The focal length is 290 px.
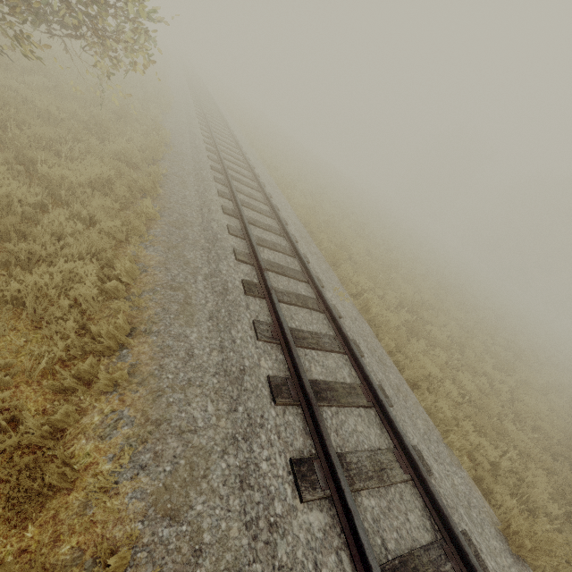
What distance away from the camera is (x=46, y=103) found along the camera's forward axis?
275 inches

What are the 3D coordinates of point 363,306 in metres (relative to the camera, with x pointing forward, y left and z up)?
(8.16, -2.20, -0.57)

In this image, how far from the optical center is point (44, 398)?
3.08 m

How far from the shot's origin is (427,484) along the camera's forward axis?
12.5ft

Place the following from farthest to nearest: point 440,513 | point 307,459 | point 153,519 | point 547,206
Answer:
1. point 547,206
2. point 440,513
3. point 307,459
4. point 153,519

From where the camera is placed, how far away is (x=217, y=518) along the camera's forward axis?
8.59ft

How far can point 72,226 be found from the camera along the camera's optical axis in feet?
15.4

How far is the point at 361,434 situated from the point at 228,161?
37.0 feet

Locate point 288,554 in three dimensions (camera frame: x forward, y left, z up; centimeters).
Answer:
(259, -2, -243)

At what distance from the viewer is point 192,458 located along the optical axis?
2881 mm

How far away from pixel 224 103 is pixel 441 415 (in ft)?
109

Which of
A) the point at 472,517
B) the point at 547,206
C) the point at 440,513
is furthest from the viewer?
the point at 547,206

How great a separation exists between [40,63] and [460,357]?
55.7 feet

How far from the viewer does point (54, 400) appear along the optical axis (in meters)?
3.10

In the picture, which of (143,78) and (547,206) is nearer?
(143,78)

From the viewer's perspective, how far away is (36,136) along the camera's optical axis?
5.91 meters

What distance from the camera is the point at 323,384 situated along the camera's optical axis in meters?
4.46

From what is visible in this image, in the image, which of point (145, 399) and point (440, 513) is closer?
point (145, 399)

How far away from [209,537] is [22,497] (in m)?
1.58

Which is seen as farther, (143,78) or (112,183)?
(143,78)
